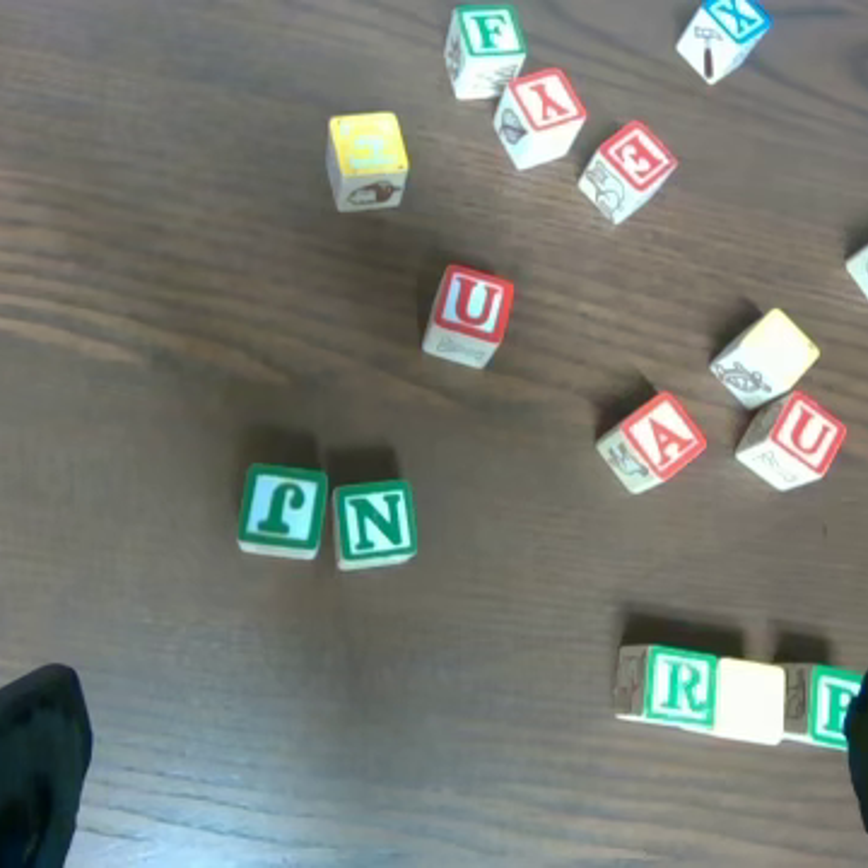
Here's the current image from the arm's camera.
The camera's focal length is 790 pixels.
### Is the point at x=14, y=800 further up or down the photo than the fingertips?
down

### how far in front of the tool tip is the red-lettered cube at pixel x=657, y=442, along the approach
~0.226 m

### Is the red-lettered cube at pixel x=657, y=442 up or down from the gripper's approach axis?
down

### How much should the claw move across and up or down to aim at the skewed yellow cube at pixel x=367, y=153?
left by 0.041 m, up by 0.032 m

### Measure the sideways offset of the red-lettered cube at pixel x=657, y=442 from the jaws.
right by 0.083 m

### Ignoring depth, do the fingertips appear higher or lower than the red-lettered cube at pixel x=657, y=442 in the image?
lower

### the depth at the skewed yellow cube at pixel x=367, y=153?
~0.341 m

